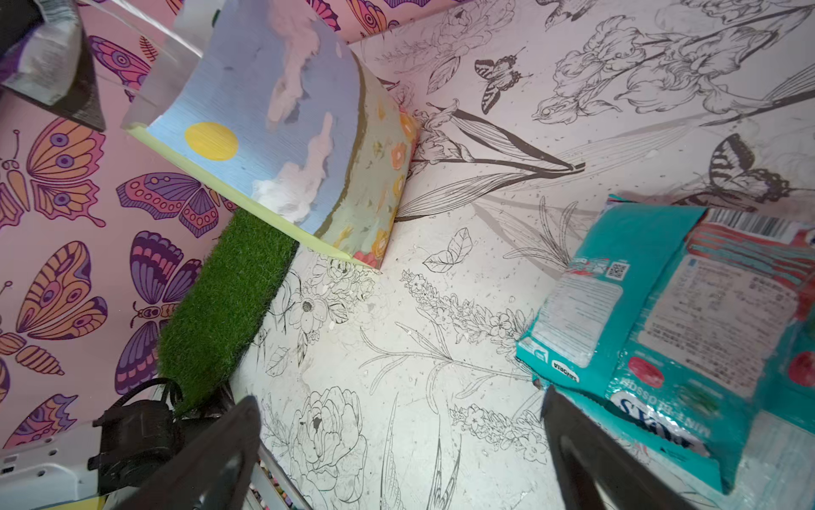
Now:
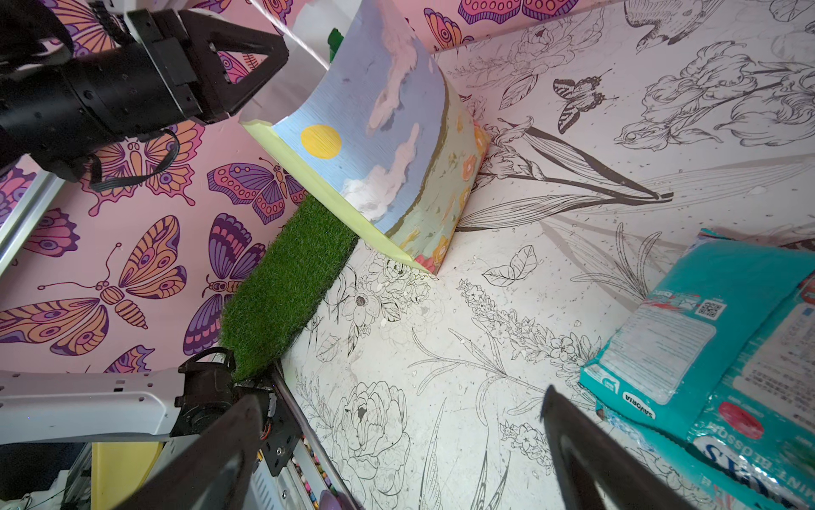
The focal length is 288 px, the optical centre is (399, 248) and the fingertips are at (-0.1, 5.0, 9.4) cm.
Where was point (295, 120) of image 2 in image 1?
[172, 119]
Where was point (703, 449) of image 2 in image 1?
[619, 404]
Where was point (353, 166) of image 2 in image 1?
[259, 166]
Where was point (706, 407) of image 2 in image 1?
[618, 364]
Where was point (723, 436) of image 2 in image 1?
[634, 389]
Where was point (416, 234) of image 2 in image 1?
[349, 230]
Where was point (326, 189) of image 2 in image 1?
[237, 194]
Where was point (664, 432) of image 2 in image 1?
[587, 393]
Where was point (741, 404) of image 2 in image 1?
[645, 356]
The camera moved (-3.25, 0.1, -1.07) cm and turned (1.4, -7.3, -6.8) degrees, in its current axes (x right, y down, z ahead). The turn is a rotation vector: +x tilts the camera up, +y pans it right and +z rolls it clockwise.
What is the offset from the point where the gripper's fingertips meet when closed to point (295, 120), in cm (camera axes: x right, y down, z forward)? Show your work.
Match in image 1: (172, 119)
Lens distortion: small
Corrected for the turn = (172, 119) rotated by (-1.4, 7.3, 6.8) degrees = (243, 116)
Shift in x = 243 - 295 = -52 px
Pixels from centre = 243 - 399 = -156 px
Depth = (focal length * move right - pixels from centre * move ahead) / shift = (288 * (-3.25) - (-156) * (-1.07)) / (-52) = (-936 - 166.92) / (-52) = -1102.92 / (-52) = 21.2 cm
Right of the camera: about -7.7 cm
Down from the camera: about -8.8 cm
From the fingertips = (right, down, depth) - fingertips = (-7.7, -8.8, 21.2) - (-0.1, 5.0, 9.4) = (-7.6, -13.8, 11.8) cm
Between the fingers? no
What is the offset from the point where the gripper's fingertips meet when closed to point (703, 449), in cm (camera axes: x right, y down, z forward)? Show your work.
Match in image 1: (619, 404)
Lens distortion: small
Corrected for the turn = (619, 404) rotated by (-1.4, 7.3, 6.8) degrees = (664, 462)
Shift in x = 664 - 703 = -39 px
Pixels from centre = 664 - 399 = 265 px
Depth = (focal length * move right - pixels from centre * move ahead) / shift = (288 * (-3.25) - 265 * (-1.07)) / (-39) = (-936 - (-283.55)) / (-39) = -652.45 / (-39) = 16.7 cm
Right of the camera: about 17.7 cm
Down from the camera: about 11.0 cm
From the fingertips = (right, down, depth) - fingertips = (17.7, 11.0, 16.7) - (-0.1, 5.0, 9.4) = (17.8, 6.0, 7.3) cm
Between the fingers? no
